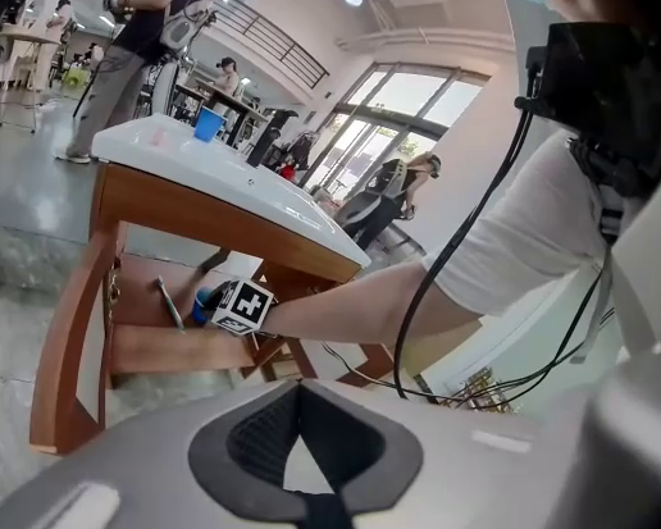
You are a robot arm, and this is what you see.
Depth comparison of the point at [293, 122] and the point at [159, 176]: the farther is the point at [293, 122].
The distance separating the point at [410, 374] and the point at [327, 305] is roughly 2347 mm.
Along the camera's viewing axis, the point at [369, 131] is 3750 mm out.
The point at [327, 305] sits 289 mm from the camera.
